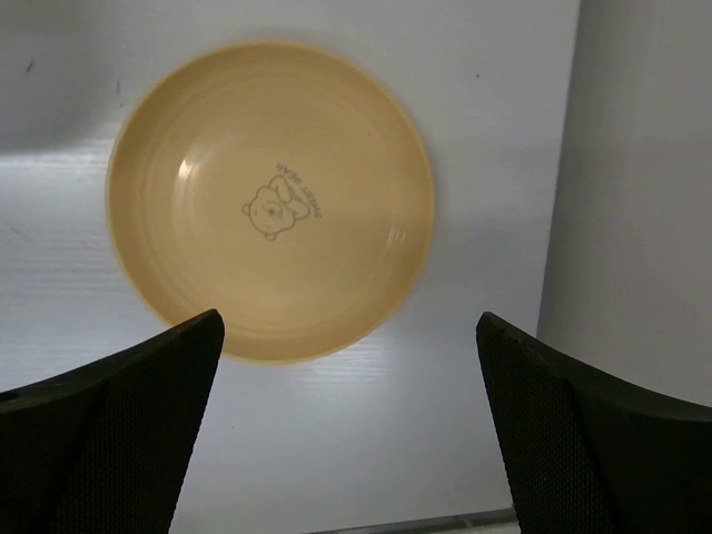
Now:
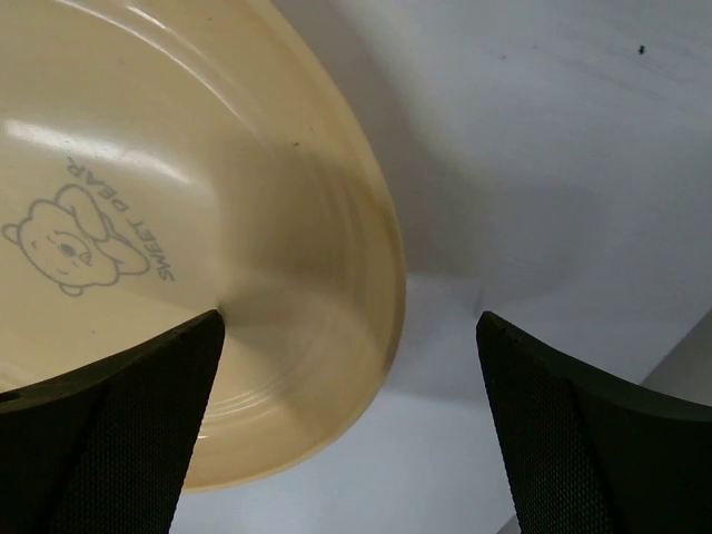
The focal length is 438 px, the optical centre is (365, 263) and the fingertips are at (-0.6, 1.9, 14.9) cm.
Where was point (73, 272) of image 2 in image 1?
[273, 224]
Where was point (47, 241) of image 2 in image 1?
[262, 209]
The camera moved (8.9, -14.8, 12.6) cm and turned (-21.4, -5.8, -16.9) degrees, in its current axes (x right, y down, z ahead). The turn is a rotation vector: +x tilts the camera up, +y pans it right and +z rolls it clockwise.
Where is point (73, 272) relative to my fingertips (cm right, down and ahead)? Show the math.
Match in image 1: (273, 224)
Lens distortion: small
Corrected for the turn = (273, 224) rotated by (21.4, 5.8, 16.9) degrees = (353, 27)
Shift in x = 353 − 73 = 280 px
Pixels from centre = 353 − 365 = -12 px
Depth = (focal length × move right − pixels from centre × move ahead) / shift = (438 × 8.9 − (-12) × 12.6) / 280 = (3898.2 − (-151.2)) / 280 = 4049.4 / 280 = 14.5 cm
Right of the camera = (x − centre x) × depth / focal length = (73 − 365) × 14.5 / 438 = -9.7 cm
Down from the camera = (y − centre y) × depth / focal length = (272 − 263) × 14.5 / 438 = 0.3 cm
Offset = (right, down, depth) − fingertips = (-9.7, 0.3, 14.5) − (-0.6, 1.9, 14.9) = (-9.1, -1.6, -0.4) cm
Would the fingertips close on that exact spot? no
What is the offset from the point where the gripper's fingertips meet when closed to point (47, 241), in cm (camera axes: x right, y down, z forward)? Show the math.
Match in image 1: (262, 209)
Lens distortion: small
Corrected for the turn = (262, 209) rotated by (21.4, 5.8, 16.9) degrees = (345, 5)
Shift in x = 345 − 47 = 298 px
Pixels from centre = 345 − 365 = -20 px
Depth = (focal length × move right − pixels from centre × move ahead) / shift = (438 × 8.9 − (-20) × 12.6) / 298 = (3898.2 − (-252)) / 298 = 4150.2 / 298 = 13.9 cm
Right of the camera ≈ -10.3 cm
Down from the camera ≈ -0.7 cm
Offset = (right, down, depth) − fingertips = (-10.3, -0.7, 13.9) − (-0.6, 1.9, 14.9) = (-9.7, -2.6, -1.0) cm
Would the fingertips close on that exact spot? no
